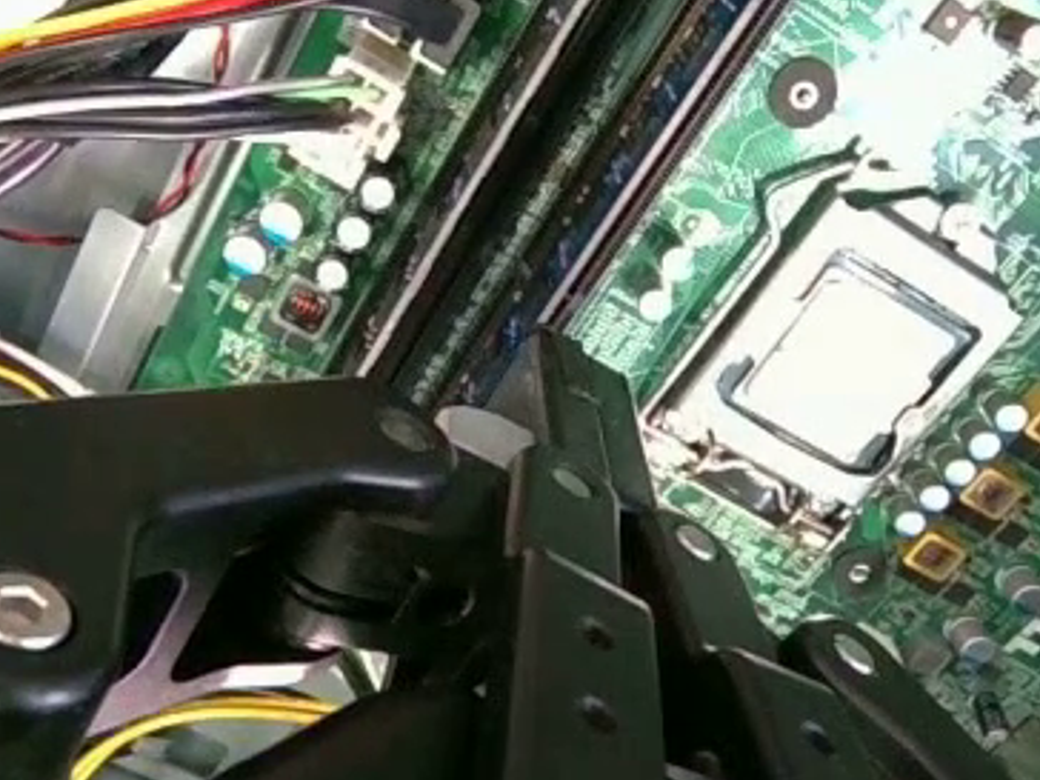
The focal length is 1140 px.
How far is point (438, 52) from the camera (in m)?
0.188
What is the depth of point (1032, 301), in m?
0.218
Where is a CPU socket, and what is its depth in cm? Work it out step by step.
Position in the image: (858, 327)
Opposite edges: (774, 478), (910, 224)
Apparent span = √((910 − 774)² + (478 − 224)²) = 288 px
True span ≈ 5.6 cm
Depth = focal length × true span ÷ apparent span = 1140 × 5.6 ÷ 288 = 22.2 cm
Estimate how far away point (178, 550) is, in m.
0.095
